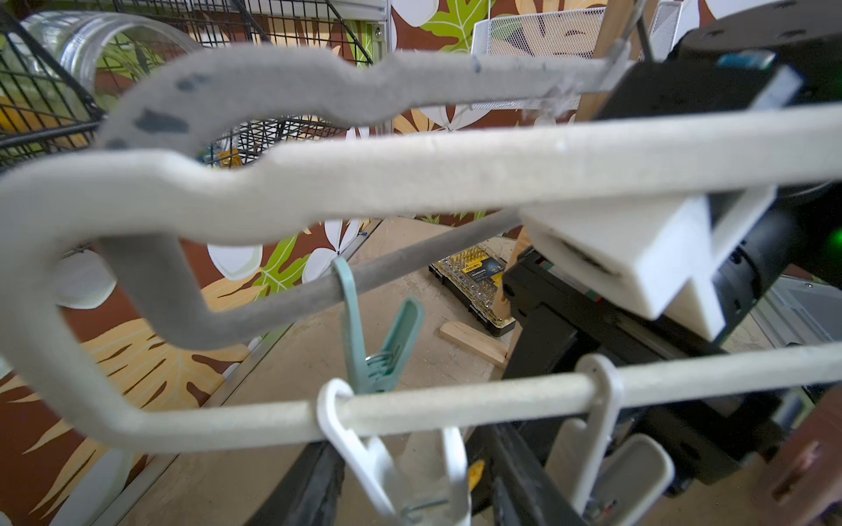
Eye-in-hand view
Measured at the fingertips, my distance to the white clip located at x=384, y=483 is 0.8 inches.
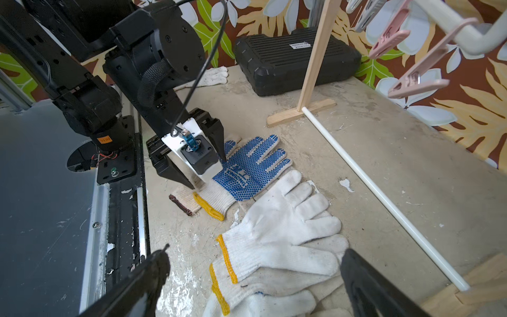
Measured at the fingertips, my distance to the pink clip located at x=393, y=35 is 10.7 inches.
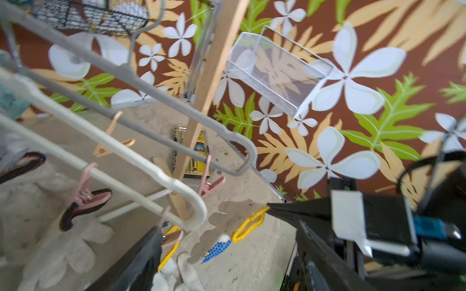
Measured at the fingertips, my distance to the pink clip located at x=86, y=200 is 7.6 inches.
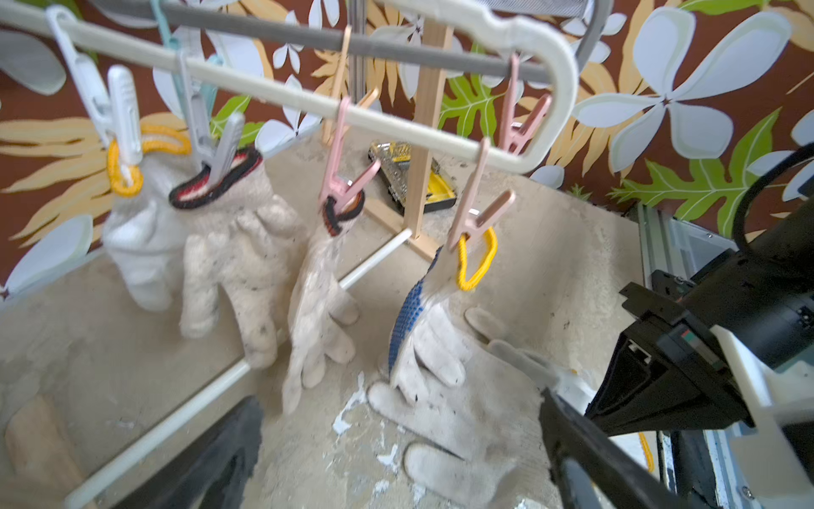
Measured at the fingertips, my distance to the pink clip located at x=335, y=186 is 5.8 inches.
